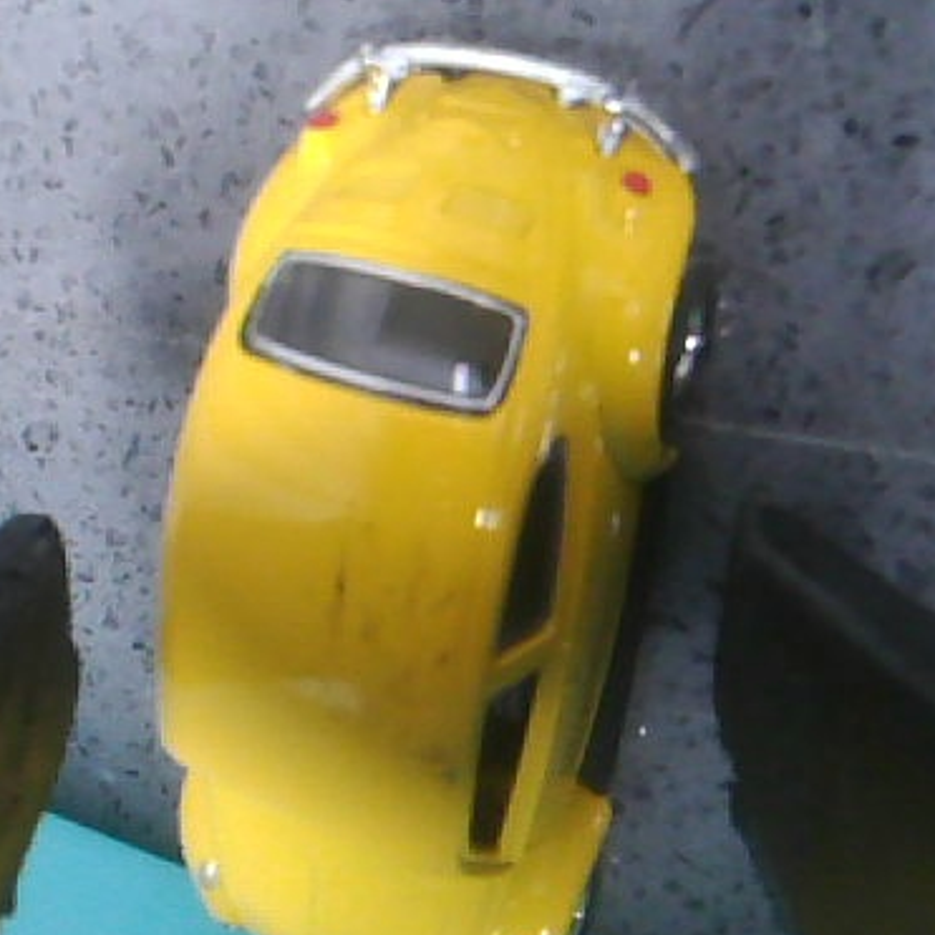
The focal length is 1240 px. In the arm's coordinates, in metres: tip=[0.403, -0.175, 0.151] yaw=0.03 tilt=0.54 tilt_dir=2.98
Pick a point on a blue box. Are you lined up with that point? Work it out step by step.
Blue box: pixel (91, 903)
Going straight down, the gripper lands at: (378, 663)
Gap right in the picture ≈ -0.049 m
Gap up in the picture ≈ -0.058 m
Picture right, in the arm's axes = (cos(yaw), sin(yaw)) = (cos(0.03), sin(0.03)) = (1.000, 0.030)
Picture up, in the arm's axes = (-sin(yaw), cos(yaw)) = (-0.030, 1.000)
Move = gap right · picture right + gap up · picture up = -0.049 · (1.000, 0.030) + (-0.058) · (-0.030, 1.000) = (-0.047, -0.059) m
Goal = tip + move = (0.403, -0.175) + (-0.047, -0.059) = (0.356, -0.234) m
Length of the move = √((-0.047)² + (-0.059)²) = 0.075 m
Lined up (within 0.02 m)? 0.075 ≥ 0.02, so no
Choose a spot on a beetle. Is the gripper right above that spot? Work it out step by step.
Beetle: pixel (381, 515)
Going straight down, the gripper lands at: (378, 663)
Gap right in the picture ≈ 0.003 m
Gap up in the picture ≈ 0.018 m
Picture right, in the arm's axes = (cos(yaw), sin(yaw)) = (cos(0.03), sin(0.03)) = (1.000, 0.030)
Picture up, in the arm's axes = (-sin(yaw), cos(yaw)) = (-0.030, 1.000)
Move = gap right · picture right + gap up · picture up = 0.003 · (1.000, 0.030) + 0.018 · (-0.030, 1.000) = (0.002, 0.018) m
Goal = tip + move = (0.403, -0.175) + (0.002, 0.018) = (0.405, -0.157) m
Length of the move = √(0.002² + 0.018²) = 0.018 m
Lined up (within 0.02 m)? 0.018 < 0.02, so yes
